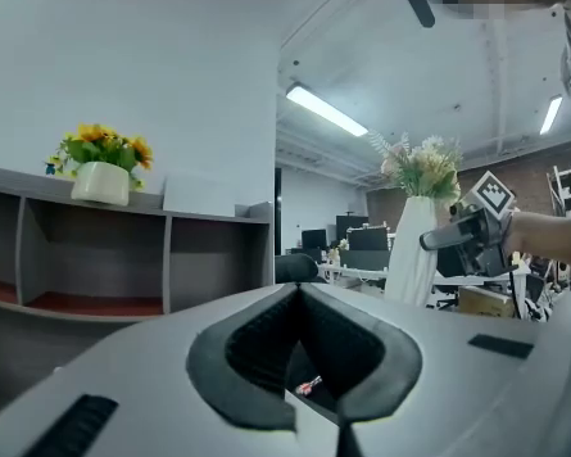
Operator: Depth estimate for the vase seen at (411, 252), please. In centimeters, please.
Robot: 24.6 cm
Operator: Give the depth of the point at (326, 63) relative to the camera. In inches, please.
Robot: 56.8 in
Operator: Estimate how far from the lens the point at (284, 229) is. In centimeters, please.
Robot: 385.9 cm
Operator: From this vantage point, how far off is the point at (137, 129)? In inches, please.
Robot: 16.2 in
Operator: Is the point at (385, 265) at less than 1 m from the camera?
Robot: No
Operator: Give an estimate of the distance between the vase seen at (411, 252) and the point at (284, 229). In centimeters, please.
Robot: 361.9 cm
